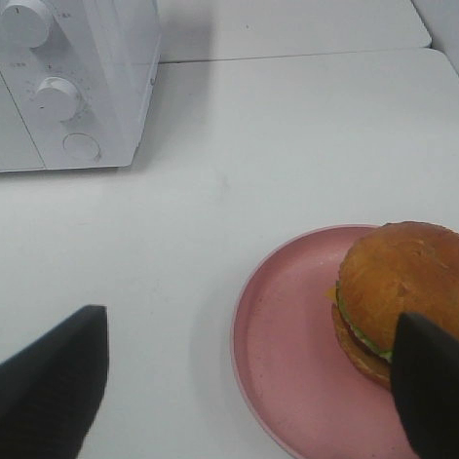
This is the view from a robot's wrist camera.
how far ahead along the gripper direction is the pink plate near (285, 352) 21.3 cm.
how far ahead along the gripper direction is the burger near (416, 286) 16.3 cm.
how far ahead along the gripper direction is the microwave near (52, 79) 36.3 cm.
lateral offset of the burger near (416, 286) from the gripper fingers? 10.3 cm right.
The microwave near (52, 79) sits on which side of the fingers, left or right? Left.
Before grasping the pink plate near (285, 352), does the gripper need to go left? No.
